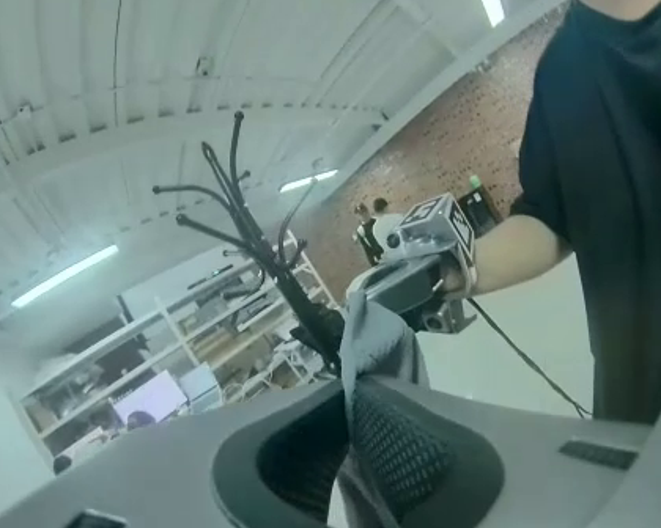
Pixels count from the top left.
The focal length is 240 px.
Could you check which is nearer to the camera, the surface at (238, 315) or the surface at (150, 156)?
Answer:
the surface at (150, 156)
Please estimate how far the surface at (384, 88) lies from the surface at (465, 135). Give it in metres.
Answer:
about 1.28 metres
So how far is the surface at (150, 156) from the surface at (216, 219) (metres)?
Answer:
about 1.46 metres
The surface at (216, 219) is further than the surface at (340, 88) by how much (metres)?
Answer:
about 0.77 metres
How far is the surface at (384, 88) from me, looking through this camera (metres)?
Answer:
about 2.71 metres
What depth does the camera see the surface at (188, 407) at (metres)?
Answer:
about 1.73 metres
How far into the scene is the surface at (465, 135), counting from the camera (metres)?
Answer:
about 2.75 metres
